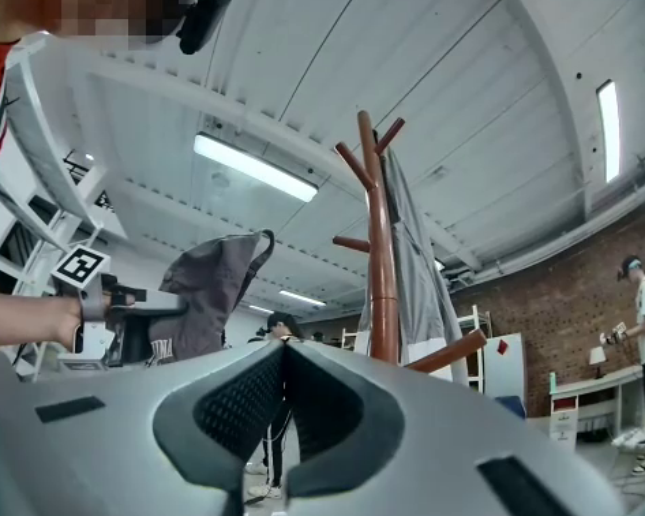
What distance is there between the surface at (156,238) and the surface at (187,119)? 3.34 meters
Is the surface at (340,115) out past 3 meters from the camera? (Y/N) N
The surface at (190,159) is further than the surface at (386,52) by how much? 0.90 meters
